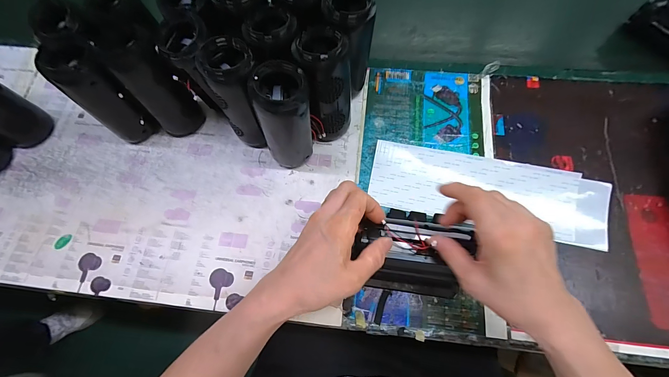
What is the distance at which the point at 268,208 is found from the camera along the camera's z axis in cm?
40.0

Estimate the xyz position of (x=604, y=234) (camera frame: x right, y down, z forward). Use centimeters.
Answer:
(34.0, 5.8, 37.0)

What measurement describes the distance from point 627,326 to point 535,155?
0.224 metres

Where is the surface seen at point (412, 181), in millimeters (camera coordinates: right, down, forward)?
(107, -10, 403)

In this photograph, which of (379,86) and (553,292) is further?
(379,86)

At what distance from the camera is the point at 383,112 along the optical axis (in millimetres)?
450

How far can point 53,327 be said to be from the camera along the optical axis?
1019 mm

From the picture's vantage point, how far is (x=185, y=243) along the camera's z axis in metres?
0.389

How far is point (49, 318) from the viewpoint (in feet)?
3.452

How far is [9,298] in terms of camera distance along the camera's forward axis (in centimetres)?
99.6

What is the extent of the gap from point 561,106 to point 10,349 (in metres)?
1.709

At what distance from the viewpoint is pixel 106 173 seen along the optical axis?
432 millimetres

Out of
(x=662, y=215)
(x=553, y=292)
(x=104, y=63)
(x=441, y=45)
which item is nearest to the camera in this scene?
(x=553, y=292)

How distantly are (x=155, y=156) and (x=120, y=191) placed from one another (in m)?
0.067

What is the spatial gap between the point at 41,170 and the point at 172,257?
0.857 feet

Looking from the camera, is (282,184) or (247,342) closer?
(247,342)

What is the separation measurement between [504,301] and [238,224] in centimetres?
31.2

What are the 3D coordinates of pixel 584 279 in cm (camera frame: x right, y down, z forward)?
(30.1, 11.0, 35.2)

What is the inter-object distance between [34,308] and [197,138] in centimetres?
116.9

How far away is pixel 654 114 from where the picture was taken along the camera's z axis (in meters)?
0.429

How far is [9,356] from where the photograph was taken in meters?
1.018

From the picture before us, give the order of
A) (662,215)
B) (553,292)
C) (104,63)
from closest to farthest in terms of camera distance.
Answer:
(553,292) < (104,63) < (662,215)

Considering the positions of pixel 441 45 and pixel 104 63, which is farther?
pixel 441 45
